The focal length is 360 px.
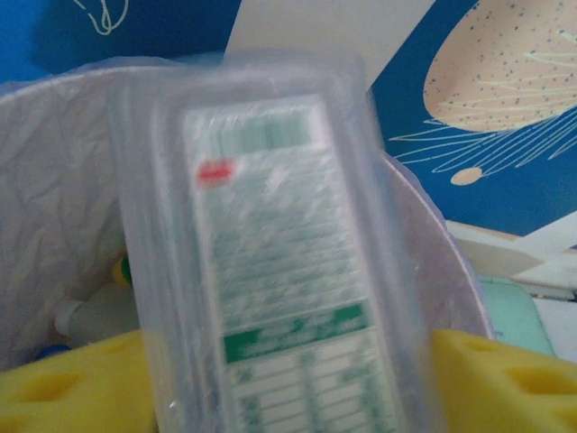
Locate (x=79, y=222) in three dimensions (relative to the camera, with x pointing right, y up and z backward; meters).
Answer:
(-0.140, -0.004, -0.236)

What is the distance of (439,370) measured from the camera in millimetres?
86

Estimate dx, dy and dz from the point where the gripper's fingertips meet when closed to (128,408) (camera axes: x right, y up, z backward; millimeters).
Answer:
(-36, -7, 18)

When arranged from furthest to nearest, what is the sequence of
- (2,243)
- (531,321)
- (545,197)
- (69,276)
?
(531,321)
(545,197)
(69,276)
(2,243)

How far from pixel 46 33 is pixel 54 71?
0.031m

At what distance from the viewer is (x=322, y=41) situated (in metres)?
0.261

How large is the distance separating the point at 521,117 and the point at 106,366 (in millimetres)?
399

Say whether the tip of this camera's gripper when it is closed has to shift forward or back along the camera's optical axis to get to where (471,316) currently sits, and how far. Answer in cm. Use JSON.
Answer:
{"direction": "forward", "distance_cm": 10.1}

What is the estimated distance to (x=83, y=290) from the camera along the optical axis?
11.56 inches

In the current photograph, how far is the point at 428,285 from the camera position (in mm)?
218

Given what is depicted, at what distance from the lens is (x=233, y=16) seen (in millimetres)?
241

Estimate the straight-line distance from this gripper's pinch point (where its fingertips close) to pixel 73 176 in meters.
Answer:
0.174

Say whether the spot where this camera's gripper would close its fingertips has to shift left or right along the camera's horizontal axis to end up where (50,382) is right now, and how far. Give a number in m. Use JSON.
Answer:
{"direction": "left", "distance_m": 0.050}

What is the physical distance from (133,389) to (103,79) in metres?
0.149

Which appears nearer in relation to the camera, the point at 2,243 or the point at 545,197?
the point at 2,243

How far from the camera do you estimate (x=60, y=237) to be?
22.8cm

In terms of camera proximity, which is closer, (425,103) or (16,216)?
(16,216)

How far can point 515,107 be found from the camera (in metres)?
0.332

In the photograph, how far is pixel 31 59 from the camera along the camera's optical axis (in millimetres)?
256

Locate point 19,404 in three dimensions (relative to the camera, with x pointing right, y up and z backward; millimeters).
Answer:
(-46, -32, -61)

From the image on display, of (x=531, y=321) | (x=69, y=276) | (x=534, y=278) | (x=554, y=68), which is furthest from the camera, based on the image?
(x=534, y=278)

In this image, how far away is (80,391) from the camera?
64 millimetres

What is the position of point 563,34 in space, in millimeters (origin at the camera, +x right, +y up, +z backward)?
(210, 139, -269)

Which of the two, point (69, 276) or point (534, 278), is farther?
point (534, 278)

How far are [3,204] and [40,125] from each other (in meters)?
0.041

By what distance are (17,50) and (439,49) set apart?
311mm

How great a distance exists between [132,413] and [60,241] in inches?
7.63
